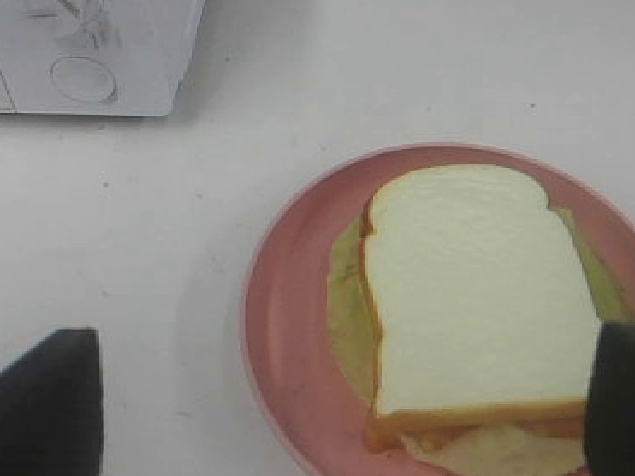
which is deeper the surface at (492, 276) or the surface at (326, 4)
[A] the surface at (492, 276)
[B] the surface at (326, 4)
B
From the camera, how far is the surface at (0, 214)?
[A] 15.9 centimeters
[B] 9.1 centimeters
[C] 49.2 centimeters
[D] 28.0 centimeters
C
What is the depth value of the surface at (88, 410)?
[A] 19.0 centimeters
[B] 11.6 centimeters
B
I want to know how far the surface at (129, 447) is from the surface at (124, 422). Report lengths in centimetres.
1.3 centimeters
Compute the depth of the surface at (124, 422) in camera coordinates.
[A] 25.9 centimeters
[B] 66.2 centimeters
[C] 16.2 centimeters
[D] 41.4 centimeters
D
